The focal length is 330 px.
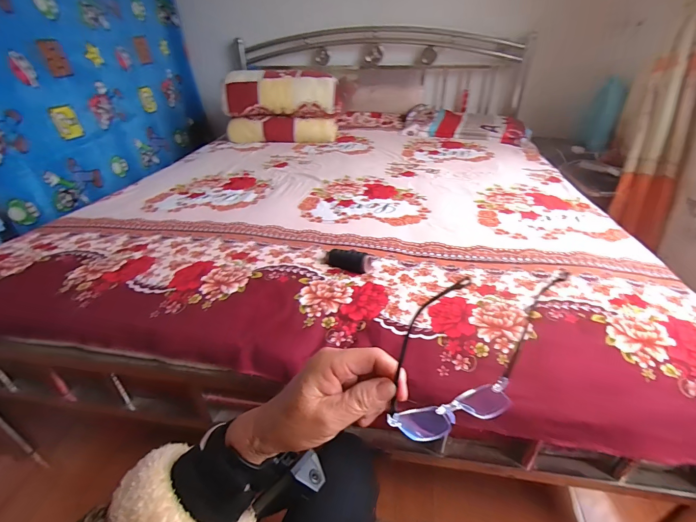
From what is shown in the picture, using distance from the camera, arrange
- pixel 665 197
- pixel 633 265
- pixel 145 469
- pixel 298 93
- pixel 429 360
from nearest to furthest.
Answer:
pixel 145 469
pixel 429 360
pixel 633 265
pixel 665 197
pixel 298 93

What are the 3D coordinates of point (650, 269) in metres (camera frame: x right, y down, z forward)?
(0.719, 0.020, 0.796)

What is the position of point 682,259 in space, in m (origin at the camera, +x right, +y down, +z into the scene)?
(1.330, -0.005, 1.329)

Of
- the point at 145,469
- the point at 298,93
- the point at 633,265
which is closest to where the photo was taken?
the point at 145,469

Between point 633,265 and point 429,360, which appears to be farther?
point 633,265

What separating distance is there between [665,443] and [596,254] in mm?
460

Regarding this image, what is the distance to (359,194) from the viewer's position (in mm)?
1223

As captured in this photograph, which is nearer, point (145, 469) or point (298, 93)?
point (145, 469)

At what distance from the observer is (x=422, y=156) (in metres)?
1.592

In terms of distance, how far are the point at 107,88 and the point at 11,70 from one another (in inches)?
17.79

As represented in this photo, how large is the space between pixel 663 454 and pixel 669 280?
0.454 meters

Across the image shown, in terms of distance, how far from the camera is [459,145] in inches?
67.59

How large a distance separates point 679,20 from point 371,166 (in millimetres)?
1288

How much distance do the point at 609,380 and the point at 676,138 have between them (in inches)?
54.49

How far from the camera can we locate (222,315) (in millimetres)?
672

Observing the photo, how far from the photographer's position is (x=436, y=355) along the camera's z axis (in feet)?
1.969

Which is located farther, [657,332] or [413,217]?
[413,217]

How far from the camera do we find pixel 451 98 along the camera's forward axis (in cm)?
210.6

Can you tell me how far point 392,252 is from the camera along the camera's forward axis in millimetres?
865

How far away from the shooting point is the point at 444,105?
213.2cm

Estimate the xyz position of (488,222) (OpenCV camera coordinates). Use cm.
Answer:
(41.9, -11.5, 99.9)

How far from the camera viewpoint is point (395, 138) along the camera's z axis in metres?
1.861

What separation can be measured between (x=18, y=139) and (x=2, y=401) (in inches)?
42.82
